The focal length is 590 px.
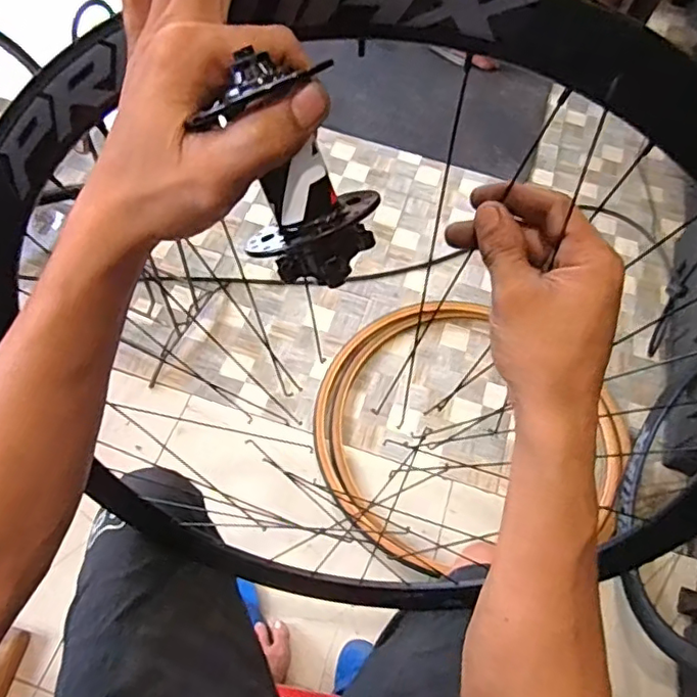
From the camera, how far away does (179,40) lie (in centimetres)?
24.0

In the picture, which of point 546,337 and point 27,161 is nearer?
point 546,337

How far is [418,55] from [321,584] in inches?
64.29

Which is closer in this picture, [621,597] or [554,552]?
[554,552]

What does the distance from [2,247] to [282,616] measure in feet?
2.92

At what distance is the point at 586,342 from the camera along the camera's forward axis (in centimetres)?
30.5

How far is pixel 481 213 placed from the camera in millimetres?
344

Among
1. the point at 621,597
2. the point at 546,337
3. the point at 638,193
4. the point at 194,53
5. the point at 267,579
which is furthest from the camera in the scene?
the point at 638,193

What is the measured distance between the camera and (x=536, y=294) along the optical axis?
12.27 inches

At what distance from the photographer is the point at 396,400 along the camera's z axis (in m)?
1.36

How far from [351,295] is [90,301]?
122.4cm

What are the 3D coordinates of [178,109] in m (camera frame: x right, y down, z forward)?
(-0.070, -0.098, 0.243)

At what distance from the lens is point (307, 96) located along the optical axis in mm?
228

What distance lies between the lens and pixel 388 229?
160.1 centimetres

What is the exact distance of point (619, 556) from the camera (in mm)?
561

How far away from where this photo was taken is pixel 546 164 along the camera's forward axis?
6.070 feet

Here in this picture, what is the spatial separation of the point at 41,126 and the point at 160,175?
151 mm

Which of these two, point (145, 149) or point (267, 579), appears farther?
point (267, 579)

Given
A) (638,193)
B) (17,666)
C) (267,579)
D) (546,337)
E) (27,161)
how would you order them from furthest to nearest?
(638,193), (17,666), (267,579), (27,161), (546,337)

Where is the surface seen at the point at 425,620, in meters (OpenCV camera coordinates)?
(0.085, 0.302, 0.648)

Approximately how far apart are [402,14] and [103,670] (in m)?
0.59

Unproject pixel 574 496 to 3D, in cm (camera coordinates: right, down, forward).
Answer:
(12.4, 8.1, 32.1)

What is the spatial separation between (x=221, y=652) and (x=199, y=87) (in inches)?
21.47
